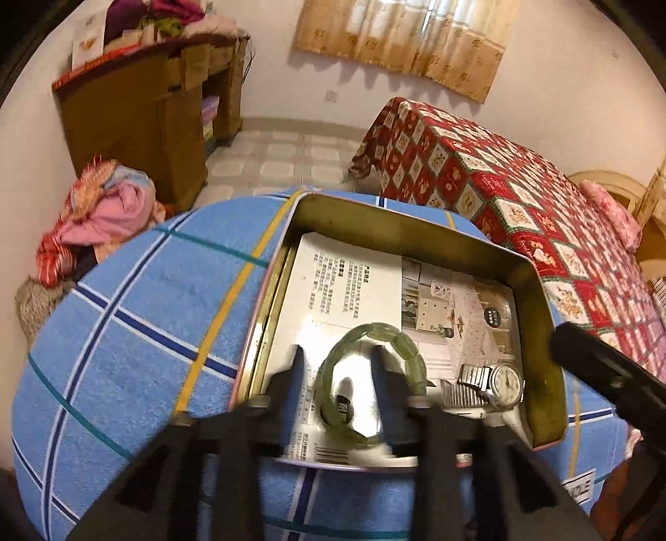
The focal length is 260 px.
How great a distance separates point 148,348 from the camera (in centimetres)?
12.3

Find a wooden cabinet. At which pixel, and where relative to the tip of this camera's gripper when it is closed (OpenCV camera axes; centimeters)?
(150, 108), offset (-63.1, -63.9, 40.0)

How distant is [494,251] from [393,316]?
9.8cm

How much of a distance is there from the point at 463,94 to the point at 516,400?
222.0 cm

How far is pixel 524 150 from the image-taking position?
3.251 feet

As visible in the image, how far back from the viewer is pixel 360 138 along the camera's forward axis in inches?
71.31

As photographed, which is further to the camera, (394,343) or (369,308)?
(369,308)

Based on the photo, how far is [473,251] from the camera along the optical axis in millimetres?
179

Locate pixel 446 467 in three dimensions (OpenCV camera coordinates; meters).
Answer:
(0.028, 0.045, 0.048)

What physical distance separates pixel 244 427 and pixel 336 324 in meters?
0.101

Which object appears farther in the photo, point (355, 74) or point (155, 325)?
point (355, 74)

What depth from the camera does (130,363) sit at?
114 millimetres

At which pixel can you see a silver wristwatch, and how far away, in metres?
[501,381], 0.145 metres

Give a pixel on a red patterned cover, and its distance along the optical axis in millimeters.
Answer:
[541,195], 510 millimeters

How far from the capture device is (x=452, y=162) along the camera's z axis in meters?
0.528

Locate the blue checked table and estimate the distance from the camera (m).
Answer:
(137,316), 0.130 m

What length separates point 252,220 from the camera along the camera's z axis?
0.199m

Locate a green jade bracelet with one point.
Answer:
[410,358]

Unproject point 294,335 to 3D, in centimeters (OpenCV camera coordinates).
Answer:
(-2.5, 2.8, 14.8)

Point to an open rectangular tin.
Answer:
(541,316)

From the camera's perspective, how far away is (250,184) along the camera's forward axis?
123.9 cm

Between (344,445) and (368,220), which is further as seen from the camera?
(368,220)

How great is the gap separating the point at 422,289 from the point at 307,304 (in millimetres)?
89
